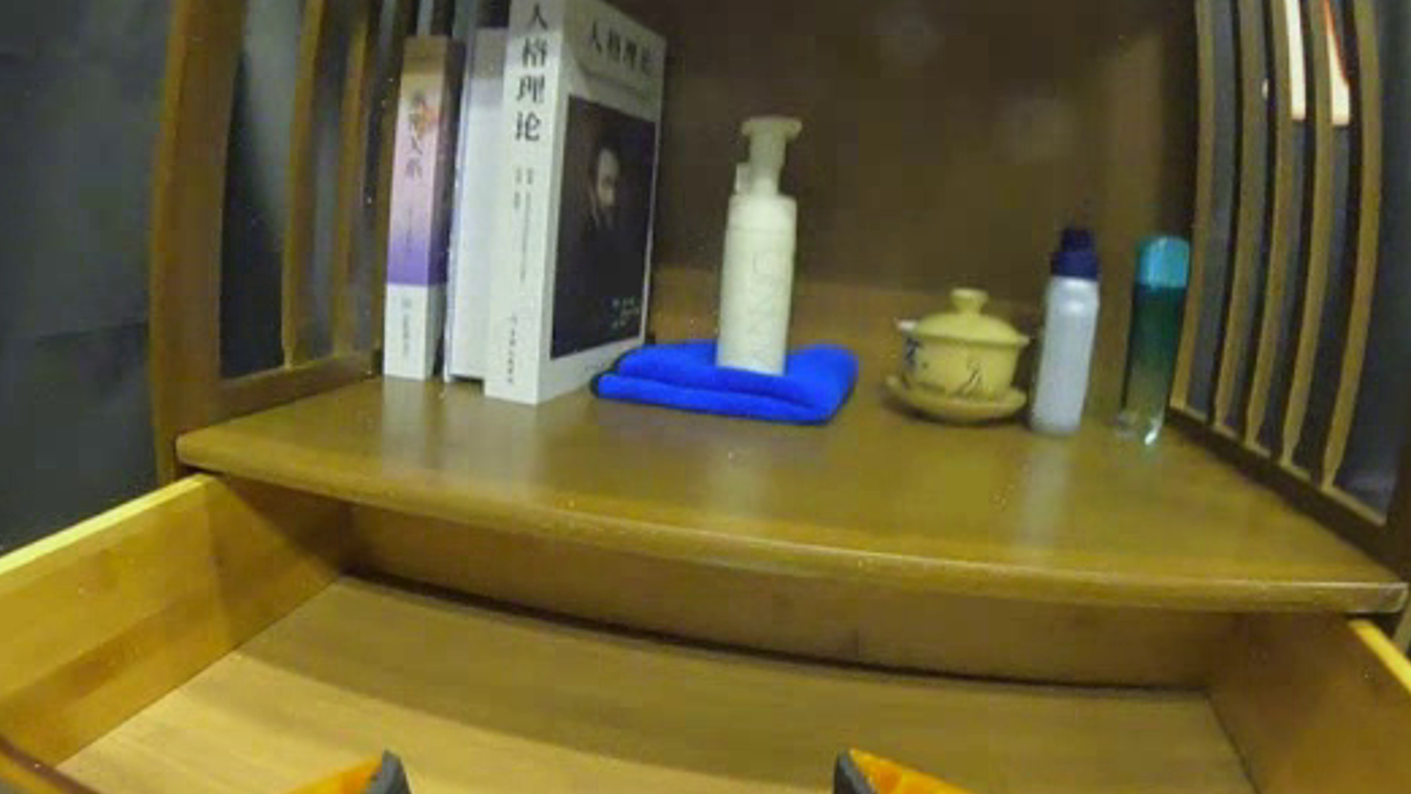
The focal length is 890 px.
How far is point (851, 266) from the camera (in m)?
0.623
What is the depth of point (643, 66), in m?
0.563
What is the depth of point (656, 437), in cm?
43.6
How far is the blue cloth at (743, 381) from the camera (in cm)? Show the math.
Physical span ≈ 14.4 cm
Edges: (605, 375), (851, 386)
Span in pixels = √((851 − 605)² + (386 − 375)²) = 246 px
Depth = focal length × physical span ÷ span in pixels = 890 × 14.4 ÷ 246 = 52.1 cm
